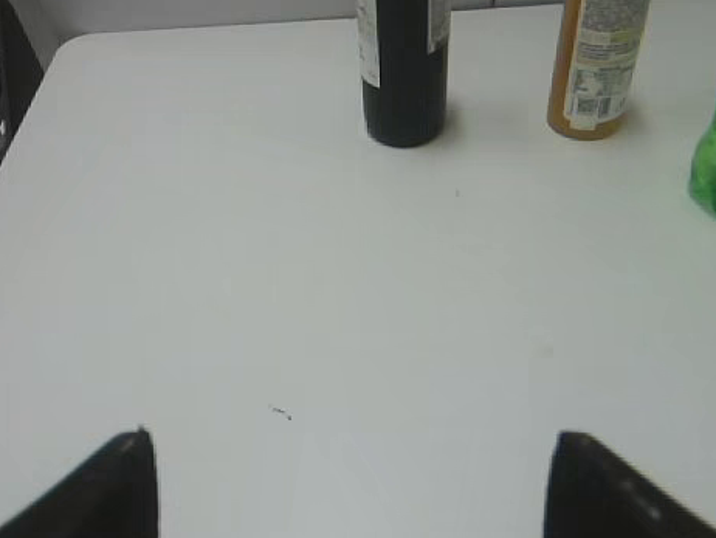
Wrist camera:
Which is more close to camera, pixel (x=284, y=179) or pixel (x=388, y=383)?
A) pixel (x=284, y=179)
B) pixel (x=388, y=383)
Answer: B) pixel (x=388, y=383)
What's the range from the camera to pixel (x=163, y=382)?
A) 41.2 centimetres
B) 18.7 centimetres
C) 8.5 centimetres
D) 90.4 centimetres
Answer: A) 41.2 centimetres
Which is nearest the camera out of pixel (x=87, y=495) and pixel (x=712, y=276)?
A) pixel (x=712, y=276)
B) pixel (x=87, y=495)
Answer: B) pixel (x=87, y=495)
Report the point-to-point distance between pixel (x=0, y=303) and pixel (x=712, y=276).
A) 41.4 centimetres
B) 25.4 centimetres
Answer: A) 41.4 centimetres
